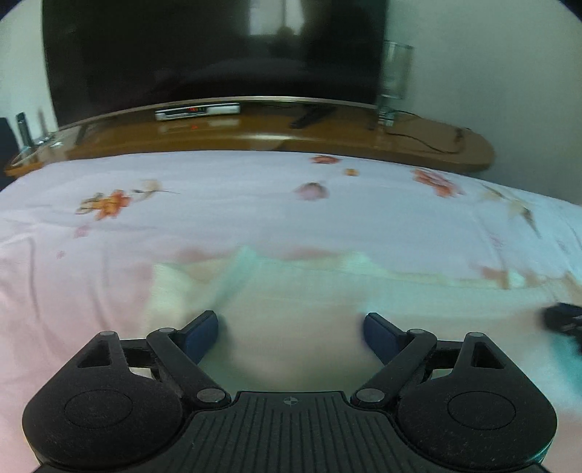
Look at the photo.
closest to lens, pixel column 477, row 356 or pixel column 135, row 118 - pixel column 477, row 356
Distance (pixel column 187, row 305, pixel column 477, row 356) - 159 millimeters
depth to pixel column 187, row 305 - 162 millimeters
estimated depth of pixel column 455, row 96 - 782 millimeters
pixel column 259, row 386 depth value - 127 millimeters
